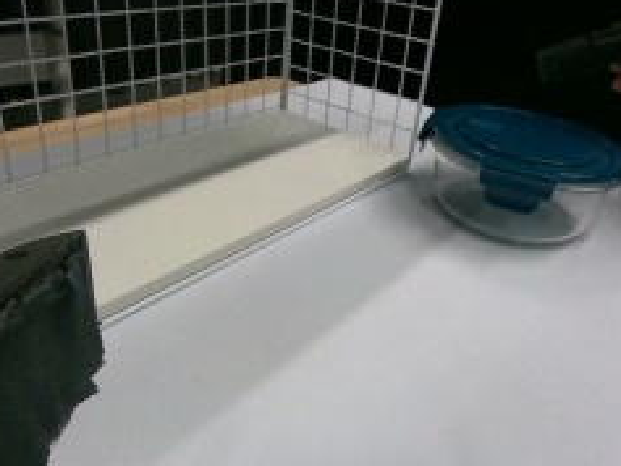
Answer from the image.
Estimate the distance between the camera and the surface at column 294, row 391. 0.273 m.
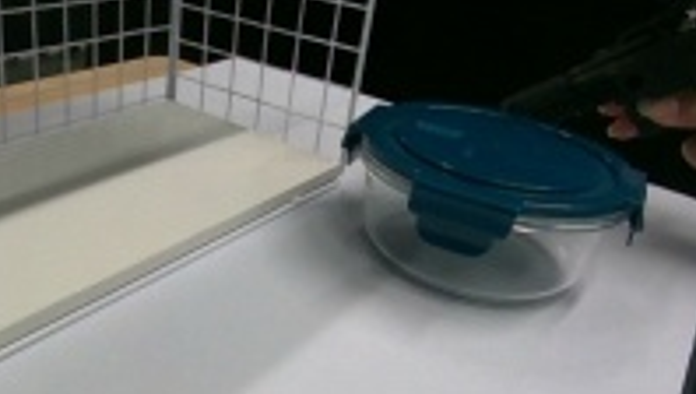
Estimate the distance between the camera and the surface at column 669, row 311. 0.446 m.
